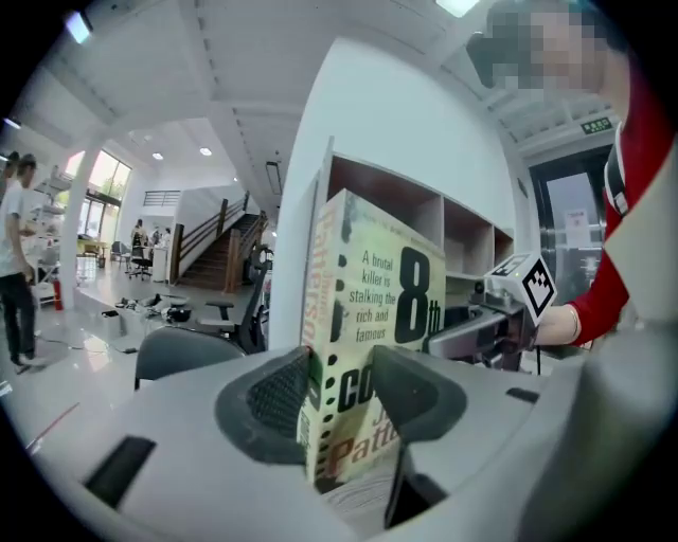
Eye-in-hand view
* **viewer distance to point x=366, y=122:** 44cm.
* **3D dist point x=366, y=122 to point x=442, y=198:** 38cm.
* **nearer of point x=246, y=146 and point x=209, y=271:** Point x=246, y=146.
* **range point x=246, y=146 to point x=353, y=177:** 293cm.
